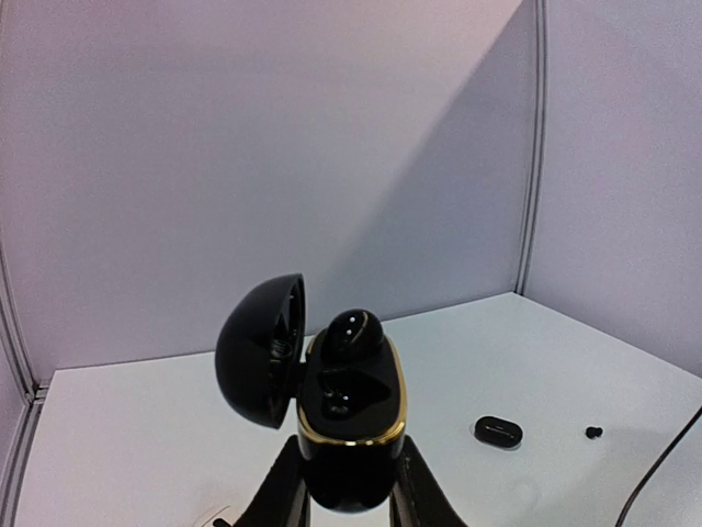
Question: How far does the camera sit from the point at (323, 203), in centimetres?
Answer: 66.1 centimetres

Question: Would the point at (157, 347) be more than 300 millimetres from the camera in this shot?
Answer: yes

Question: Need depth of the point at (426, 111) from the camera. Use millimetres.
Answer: 712 millimetres

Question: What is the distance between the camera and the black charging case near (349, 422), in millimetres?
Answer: 67 millimetres

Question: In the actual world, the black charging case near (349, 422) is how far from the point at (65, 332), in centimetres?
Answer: 63.8 centimetres

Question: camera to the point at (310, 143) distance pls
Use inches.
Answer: 24.3 inches

